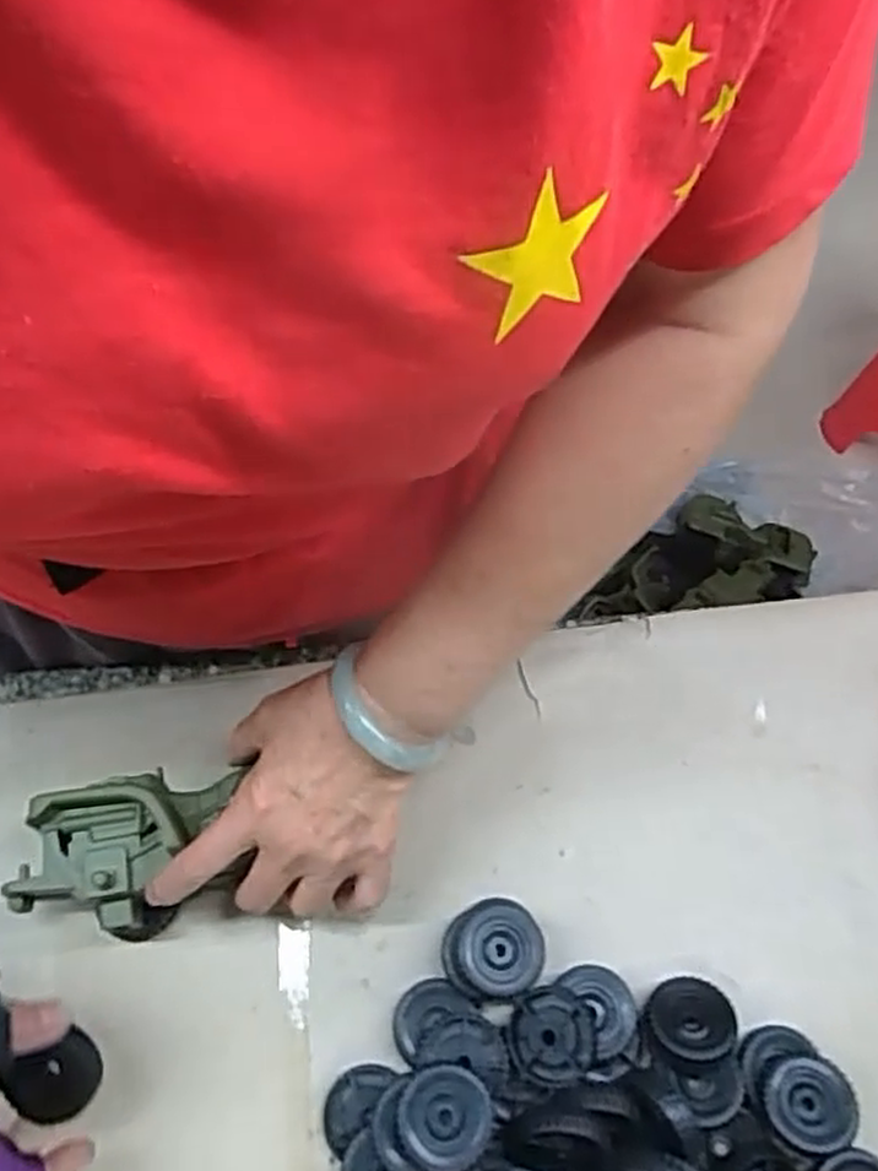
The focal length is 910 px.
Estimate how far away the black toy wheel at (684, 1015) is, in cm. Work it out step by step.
Edges: (641, 1021), (737, 1021)
True size ≈ 4.9 cm
Size in the image = 737 − 641 = 96 px
Distance = focal length × true size / size in the image = 910 × 4.9 / 96 = 46.4 cm
